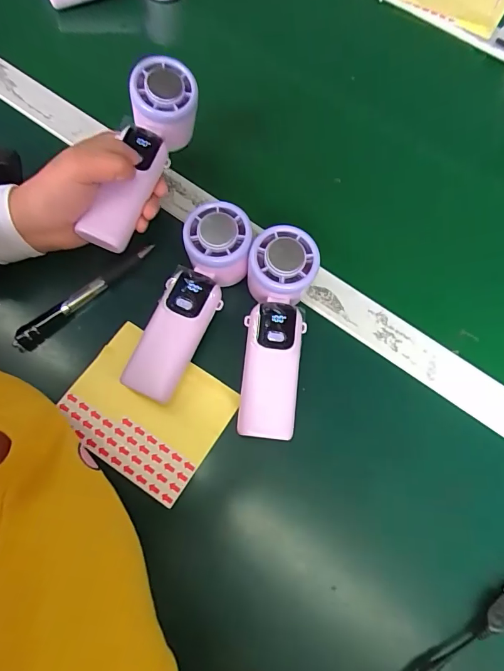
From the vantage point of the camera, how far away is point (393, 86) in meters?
0.59

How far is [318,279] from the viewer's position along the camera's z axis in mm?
379

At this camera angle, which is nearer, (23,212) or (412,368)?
(23,212)

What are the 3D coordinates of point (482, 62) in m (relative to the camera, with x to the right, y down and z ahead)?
(0.291, -0.345, 0.521)

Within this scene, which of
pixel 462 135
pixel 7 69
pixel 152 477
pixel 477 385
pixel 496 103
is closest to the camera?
pixel 152 477

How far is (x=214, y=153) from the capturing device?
0.74 metres

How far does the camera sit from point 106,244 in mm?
340

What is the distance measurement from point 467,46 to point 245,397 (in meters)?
0.53

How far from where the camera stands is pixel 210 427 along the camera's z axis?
12.82 inches

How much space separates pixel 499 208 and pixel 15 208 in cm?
68.4

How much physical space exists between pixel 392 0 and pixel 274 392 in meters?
0.56

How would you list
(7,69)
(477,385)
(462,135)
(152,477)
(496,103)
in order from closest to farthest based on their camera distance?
(152,477), (477,385), (7,69), (496,103), (462,135)

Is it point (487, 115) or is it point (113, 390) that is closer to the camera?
point (113, 390)

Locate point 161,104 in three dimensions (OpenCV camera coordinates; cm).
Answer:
(-7.5, -19.2, 34.3)

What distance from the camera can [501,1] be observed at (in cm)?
55.3

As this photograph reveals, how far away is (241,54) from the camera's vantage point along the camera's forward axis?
22.97 inches

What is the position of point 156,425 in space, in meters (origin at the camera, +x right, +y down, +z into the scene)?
(-0.076, 0.071, 0.328)

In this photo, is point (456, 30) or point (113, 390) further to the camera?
point (456, 30)

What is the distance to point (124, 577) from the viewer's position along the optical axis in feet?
0.76

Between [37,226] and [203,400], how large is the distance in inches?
7.43

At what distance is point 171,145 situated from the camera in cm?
38.1

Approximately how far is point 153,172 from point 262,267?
12.5 centimetres

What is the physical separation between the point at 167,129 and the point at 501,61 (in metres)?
0.44
